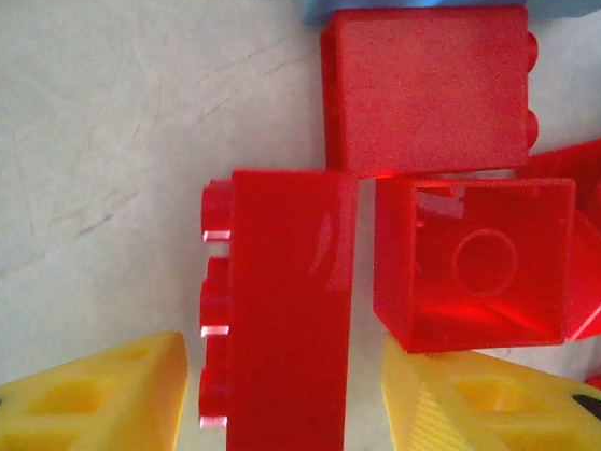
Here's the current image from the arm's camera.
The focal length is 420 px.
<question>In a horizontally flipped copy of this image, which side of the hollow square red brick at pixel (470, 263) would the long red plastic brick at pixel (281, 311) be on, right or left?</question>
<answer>Right</answer>
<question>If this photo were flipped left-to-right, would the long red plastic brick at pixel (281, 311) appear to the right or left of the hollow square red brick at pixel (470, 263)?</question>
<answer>Right</answer>
